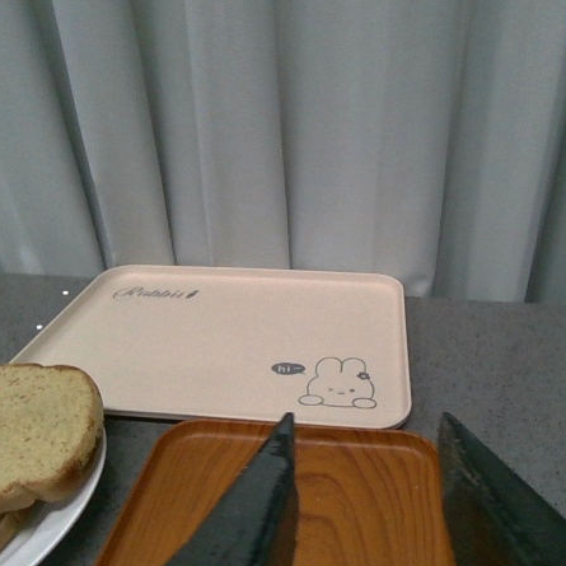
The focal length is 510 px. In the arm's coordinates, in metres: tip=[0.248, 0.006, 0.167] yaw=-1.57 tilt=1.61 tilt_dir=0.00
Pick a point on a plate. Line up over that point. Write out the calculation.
Plate: at (48, 536)
Where the gripper would land: below the image
Error right in the image ≈ -0.176 m
Error up in the image ≈ 0.129 m
Image right, in the arm's axes = (cos(yaw), sin(yaw)) = (cos(-1.57), sin(-1.57)) = (0.001, -1.000)
Image up, in the arm's axes = (-sin(yaw), cos(yaw)) = (1.000, 0.001)
Move = error right × image right + error up × image up = -0.176 × (0.001, -1.000) + 0.129 × (1.000, 0.001) = (0.129, 0.176) m
Target = tip + move = (0.248, 0.006) + (0.129, 0.176) = (0.377, 0.182) m
Distance to move = √(0.129² + 0.176²) = 0.218 m
Lined up already (within 0.02 m)? 0.218 ≥ 0.02, so no
